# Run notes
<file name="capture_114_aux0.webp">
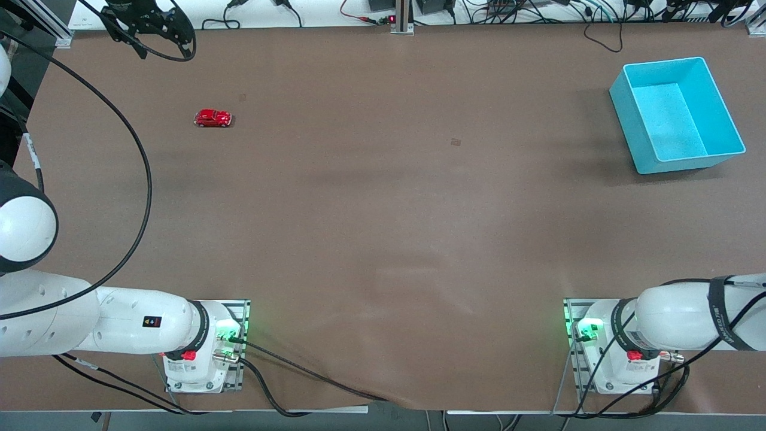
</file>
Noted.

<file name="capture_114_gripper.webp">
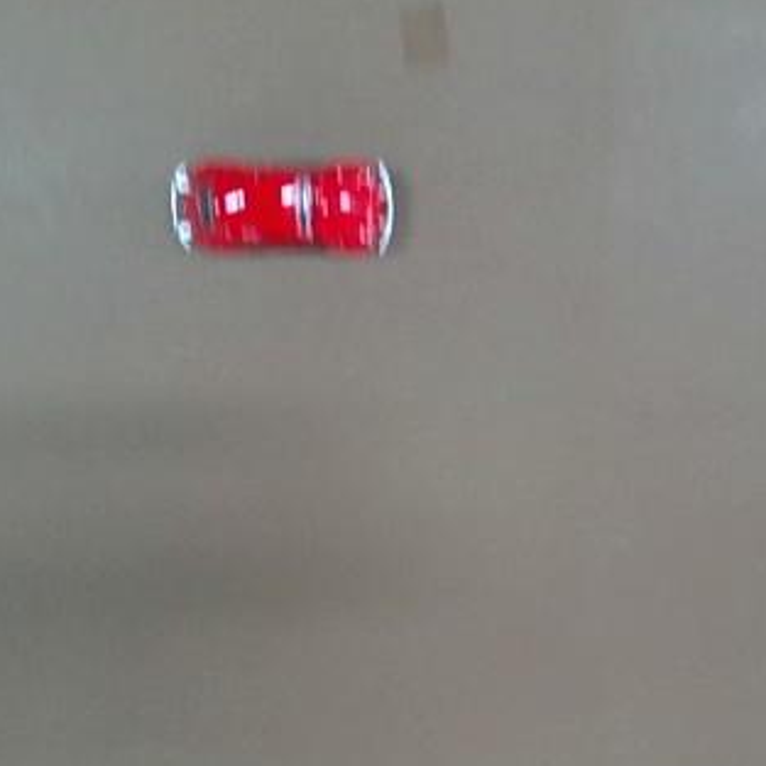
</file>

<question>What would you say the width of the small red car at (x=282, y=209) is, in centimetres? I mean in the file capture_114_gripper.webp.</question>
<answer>4.4</answer>
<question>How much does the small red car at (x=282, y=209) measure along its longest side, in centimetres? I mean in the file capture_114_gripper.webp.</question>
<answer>12.1</answer>
